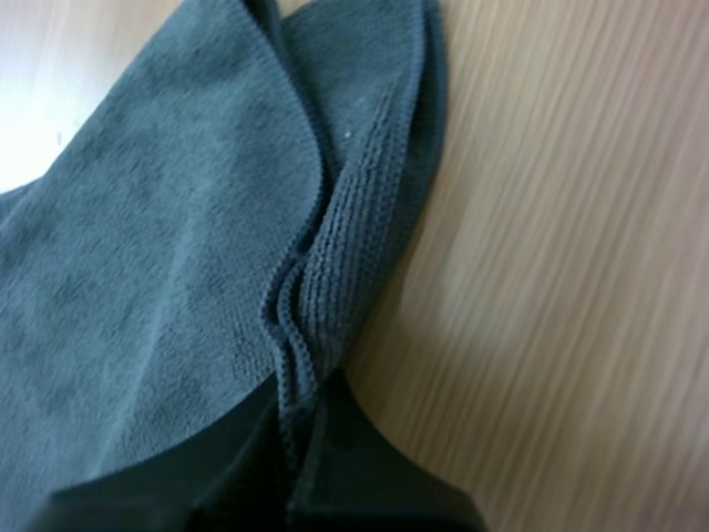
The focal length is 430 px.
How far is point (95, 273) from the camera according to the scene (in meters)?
0.196

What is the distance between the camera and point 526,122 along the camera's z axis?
11.1 centimetres

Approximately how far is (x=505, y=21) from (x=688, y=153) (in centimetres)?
5.8

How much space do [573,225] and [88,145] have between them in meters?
0.212

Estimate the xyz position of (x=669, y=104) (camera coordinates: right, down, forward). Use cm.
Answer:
(6.9, -3.7, 9.5)

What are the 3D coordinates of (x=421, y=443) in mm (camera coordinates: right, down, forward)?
(17, 49, 120)

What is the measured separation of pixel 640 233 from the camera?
0.096 metres

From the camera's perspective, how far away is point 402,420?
12.4cm

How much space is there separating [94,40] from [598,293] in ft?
0.927

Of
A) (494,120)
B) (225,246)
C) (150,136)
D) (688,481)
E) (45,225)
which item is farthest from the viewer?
(45,225)

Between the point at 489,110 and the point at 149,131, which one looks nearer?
the point at 489,110

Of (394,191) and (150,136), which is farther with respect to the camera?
(150,136)

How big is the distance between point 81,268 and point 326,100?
0.474 feet

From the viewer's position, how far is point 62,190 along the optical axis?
8.27 inches

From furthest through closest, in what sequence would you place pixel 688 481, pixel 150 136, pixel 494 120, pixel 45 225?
pixel 45 225
pixel 150 136
pixel 494 120
pixel 688 481

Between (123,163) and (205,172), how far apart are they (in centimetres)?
5.6

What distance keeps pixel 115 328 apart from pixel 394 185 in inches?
5.54

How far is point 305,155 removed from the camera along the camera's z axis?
143 millimetres

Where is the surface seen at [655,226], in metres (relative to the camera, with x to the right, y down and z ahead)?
(0.066, -0.010, 0.095)

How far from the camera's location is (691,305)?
0.091 m

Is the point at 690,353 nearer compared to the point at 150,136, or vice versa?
the point at 690,353

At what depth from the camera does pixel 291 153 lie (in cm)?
14.7

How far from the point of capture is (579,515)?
3.87 inches
